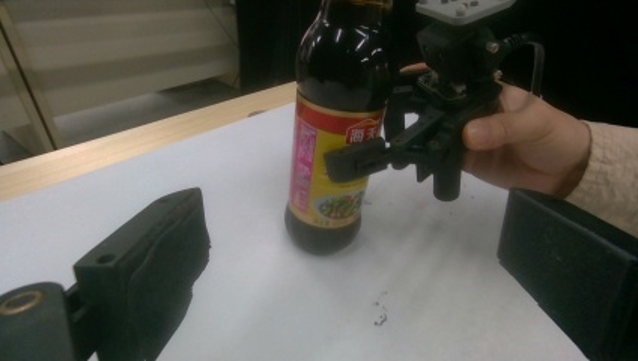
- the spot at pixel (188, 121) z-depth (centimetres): 48.5
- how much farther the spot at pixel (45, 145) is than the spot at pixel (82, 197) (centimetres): 96.1
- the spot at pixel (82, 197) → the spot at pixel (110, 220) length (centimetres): 4.6
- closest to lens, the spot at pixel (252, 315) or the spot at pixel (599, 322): spot at pixel (599, 322)
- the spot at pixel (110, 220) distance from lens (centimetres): 28.6
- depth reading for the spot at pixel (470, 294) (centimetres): 26.8
